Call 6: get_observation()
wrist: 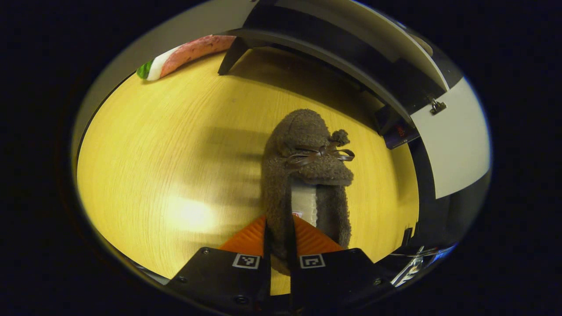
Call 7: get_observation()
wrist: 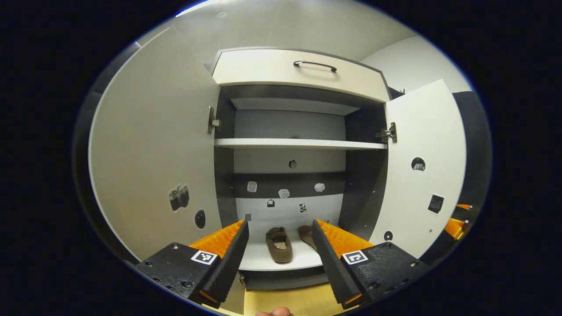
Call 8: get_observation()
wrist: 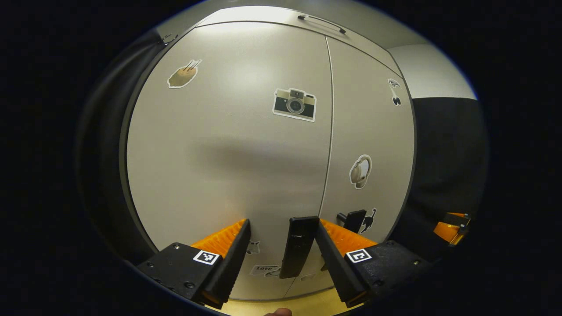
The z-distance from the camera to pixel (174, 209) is 14 cm.
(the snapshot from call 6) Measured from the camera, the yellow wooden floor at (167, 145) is 16 cm away.
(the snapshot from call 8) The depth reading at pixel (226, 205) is 16 cm.
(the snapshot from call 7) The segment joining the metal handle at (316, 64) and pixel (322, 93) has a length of 9 cm.
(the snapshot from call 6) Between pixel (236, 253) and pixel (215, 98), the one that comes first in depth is pixel (236, 253).
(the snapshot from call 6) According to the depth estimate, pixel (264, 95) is 25 cm from the camera.
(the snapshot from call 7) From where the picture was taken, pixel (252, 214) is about 55 cm away.
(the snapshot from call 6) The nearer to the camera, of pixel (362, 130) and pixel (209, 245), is pixel (209, 245).
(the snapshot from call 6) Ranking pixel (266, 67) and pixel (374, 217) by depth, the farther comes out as pixel (266, 67).
